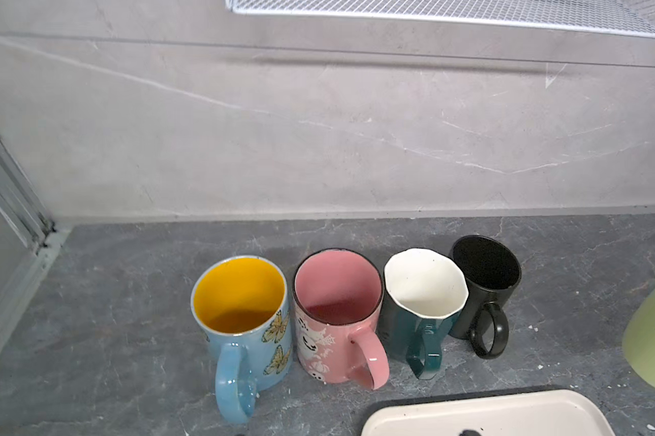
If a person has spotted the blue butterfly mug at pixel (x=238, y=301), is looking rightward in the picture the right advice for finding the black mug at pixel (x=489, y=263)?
Yes.

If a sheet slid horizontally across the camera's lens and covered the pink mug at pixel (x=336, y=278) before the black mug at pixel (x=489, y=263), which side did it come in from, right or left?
Left.

